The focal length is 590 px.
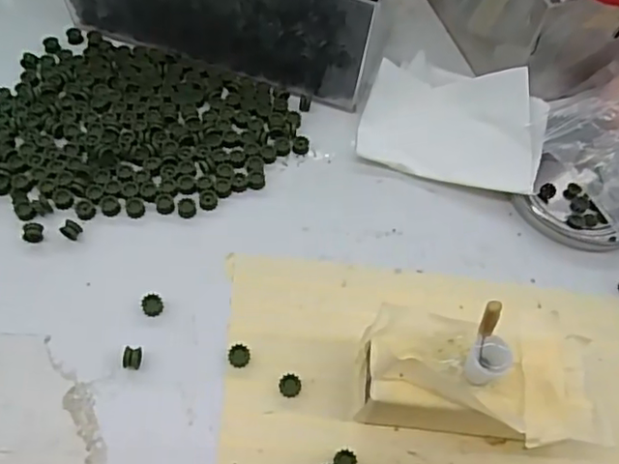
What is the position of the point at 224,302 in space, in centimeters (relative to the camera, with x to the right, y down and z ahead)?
(-3.7, 3.1, 25.9)

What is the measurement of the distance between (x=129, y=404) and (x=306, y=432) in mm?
71

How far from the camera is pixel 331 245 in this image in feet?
0.91

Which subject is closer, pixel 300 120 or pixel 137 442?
pixel 137 442

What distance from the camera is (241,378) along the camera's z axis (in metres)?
0.24

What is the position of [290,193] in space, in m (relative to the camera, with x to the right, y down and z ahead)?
(-0.009, -0.019, 0.291)

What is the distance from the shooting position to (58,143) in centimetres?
29.0

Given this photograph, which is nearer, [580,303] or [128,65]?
[580,303]

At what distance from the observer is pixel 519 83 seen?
30.1 centimetres

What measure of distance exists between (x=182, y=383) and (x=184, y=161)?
0.11 m

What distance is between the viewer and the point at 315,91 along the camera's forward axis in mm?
325

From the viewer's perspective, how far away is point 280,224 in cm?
28.2

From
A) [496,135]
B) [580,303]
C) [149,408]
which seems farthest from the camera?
[496,135]

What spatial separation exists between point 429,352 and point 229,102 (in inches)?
6.77

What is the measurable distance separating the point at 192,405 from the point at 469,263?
5.50 inches

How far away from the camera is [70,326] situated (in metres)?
0.25

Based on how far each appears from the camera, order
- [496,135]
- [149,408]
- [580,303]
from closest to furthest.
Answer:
[149,408] < [580,303] < [496,135]

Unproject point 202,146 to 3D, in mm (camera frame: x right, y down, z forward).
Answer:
(-53, -43, 295)

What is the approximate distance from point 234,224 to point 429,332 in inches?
4.23

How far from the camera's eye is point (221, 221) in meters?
0.28

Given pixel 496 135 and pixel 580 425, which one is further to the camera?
pixel 496 135

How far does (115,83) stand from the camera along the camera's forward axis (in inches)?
12.32

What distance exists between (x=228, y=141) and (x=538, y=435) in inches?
7.56
